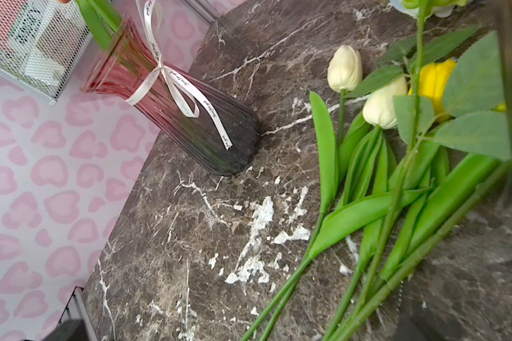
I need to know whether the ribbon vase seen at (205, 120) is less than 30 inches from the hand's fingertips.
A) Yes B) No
A) Yes
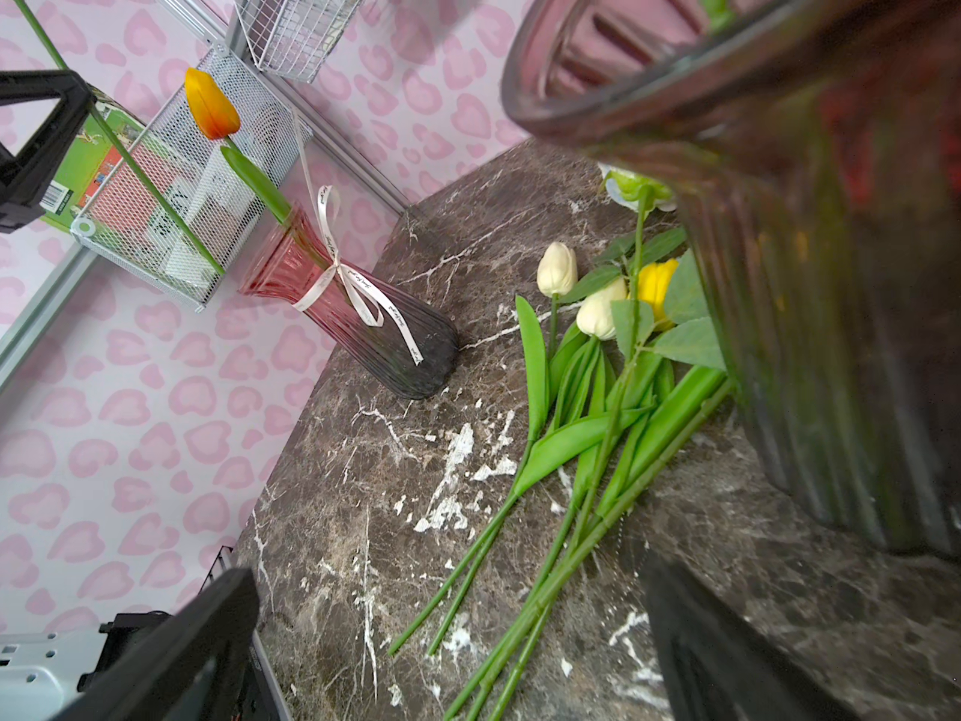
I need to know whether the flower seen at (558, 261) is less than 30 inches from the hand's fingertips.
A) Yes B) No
A) Yes
